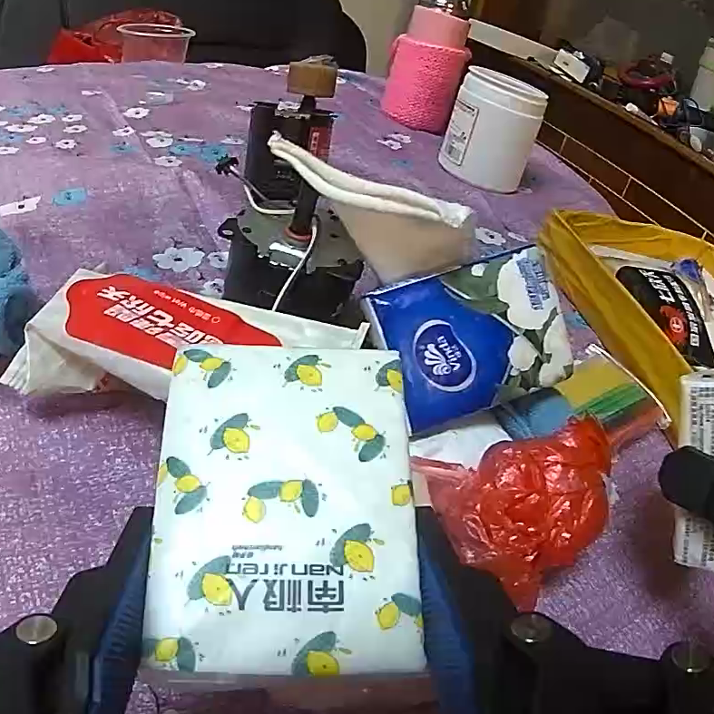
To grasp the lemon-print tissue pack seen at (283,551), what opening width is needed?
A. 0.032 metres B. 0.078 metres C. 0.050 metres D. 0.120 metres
C

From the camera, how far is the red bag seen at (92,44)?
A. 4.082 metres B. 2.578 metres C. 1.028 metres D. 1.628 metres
C

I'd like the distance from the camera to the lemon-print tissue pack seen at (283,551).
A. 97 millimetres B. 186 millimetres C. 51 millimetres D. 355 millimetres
A

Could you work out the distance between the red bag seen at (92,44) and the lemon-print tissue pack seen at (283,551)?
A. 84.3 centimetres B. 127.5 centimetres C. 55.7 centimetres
B

